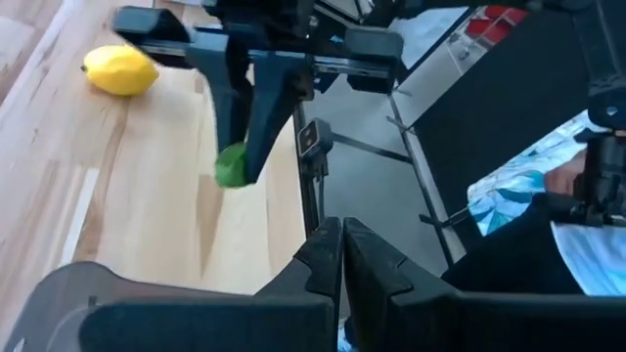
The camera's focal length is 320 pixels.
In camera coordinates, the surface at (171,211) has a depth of 0.32 m.
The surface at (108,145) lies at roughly 0.32 m from the camera.
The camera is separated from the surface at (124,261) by 0.28 m.
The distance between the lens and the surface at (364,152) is 1.93 m.
